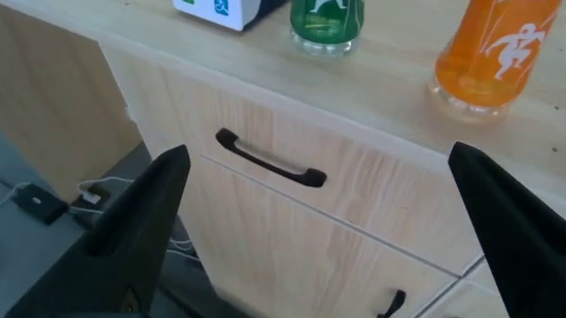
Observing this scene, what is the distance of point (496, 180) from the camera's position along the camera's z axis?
0.097m

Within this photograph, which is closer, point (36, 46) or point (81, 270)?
point (81, 270)

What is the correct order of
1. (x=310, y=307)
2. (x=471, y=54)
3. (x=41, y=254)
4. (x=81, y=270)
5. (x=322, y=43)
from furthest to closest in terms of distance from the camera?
(x=41, y=254), (x=310, y=307), (x=322, y=43), (x=471, y=54), (x=81, y=270)

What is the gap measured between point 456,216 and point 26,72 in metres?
1.267

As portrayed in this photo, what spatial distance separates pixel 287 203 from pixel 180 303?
0.951 meters

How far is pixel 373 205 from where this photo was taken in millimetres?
319

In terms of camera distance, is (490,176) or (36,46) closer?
(490,176)

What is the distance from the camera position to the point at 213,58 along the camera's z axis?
330 millimetres

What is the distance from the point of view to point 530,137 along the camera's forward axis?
0.263 meters

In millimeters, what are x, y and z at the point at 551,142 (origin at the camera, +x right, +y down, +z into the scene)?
(216, -13, 260)

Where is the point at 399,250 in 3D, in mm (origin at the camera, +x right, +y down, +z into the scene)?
(127, 100, 357)

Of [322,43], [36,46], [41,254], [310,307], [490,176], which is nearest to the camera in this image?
[490,176]

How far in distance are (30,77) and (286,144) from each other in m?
1.123

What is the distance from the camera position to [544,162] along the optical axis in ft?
0.813

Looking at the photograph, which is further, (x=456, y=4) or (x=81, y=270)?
(x=456, y=4)

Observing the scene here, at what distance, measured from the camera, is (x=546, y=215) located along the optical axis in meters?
0.082

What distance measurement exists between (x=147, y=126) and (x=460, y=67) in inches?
15.12

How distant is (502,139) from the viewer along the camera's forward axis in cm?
26.2

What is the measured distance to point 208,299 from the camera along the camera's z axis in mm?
1178

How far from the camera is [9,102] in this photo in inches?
41.99

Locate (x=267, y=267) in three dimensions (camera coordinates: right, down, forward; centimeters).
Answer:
(-3.3, 22.3, 68.5)

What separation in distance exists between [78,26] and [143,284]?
0.392 metres

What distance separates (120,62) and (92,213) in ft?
3.863
